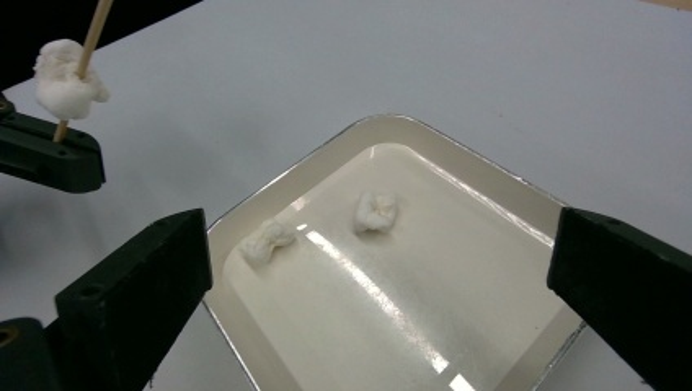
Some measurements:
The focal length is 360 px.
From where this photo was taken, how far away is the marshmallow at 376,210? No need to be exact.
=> roughly 0.18 m
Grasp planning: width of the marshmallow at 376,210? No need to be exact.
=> roughly 0.02 m
